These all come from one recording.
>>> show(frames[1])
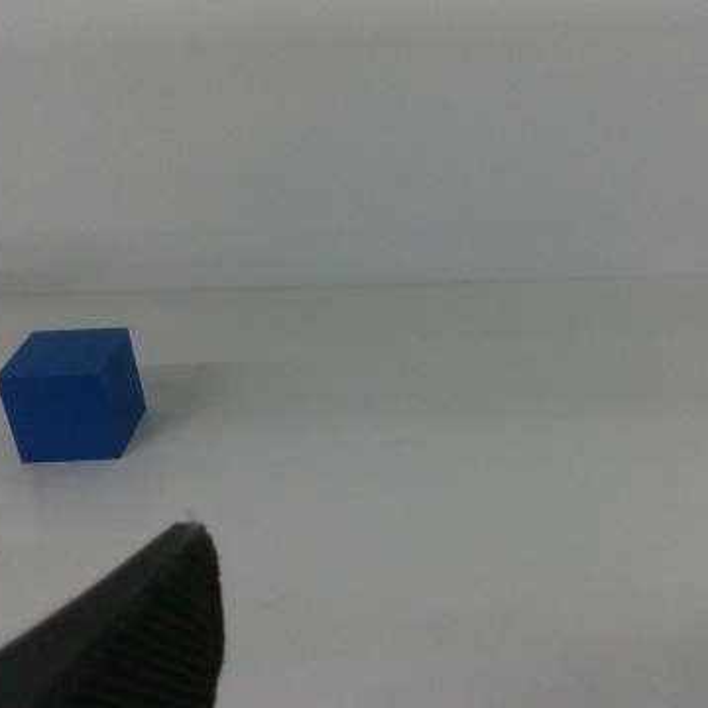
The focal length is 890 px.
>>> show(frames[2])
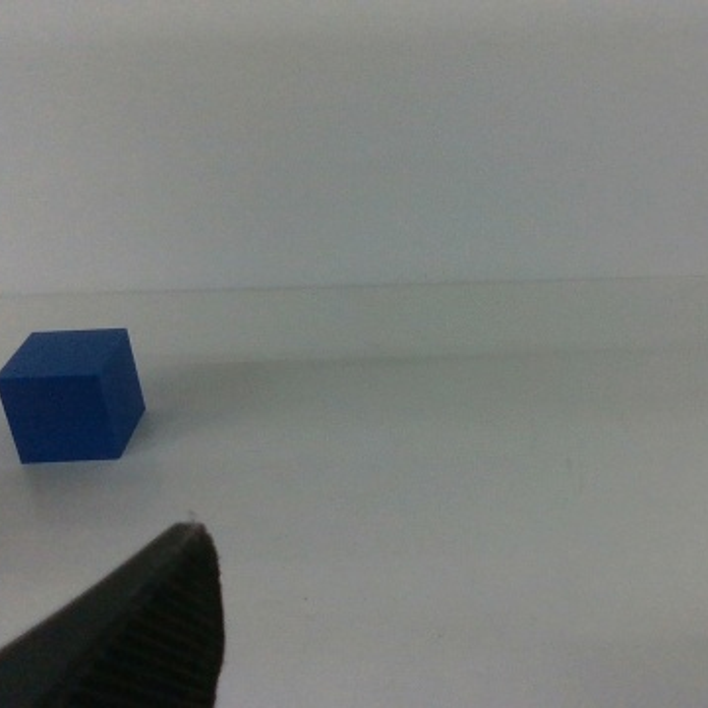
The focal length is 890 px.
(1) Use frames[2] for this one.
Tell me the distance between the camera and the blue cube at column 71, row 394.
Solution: 43.8 cm
